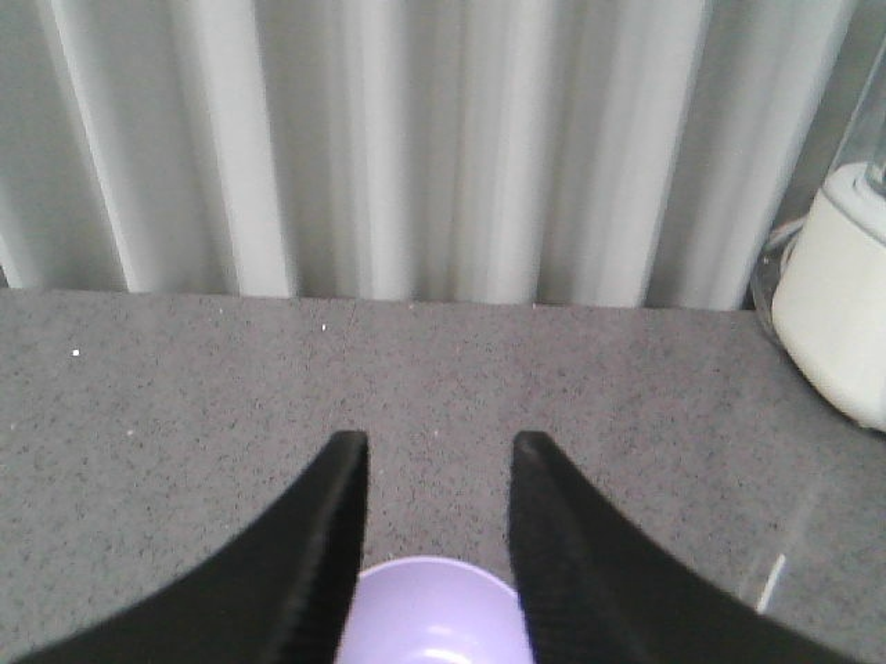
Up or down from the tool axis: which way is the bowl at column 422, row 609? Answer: down
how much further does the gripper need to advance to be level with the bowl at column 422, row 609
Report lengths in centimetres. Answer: approximately 21.2 cm
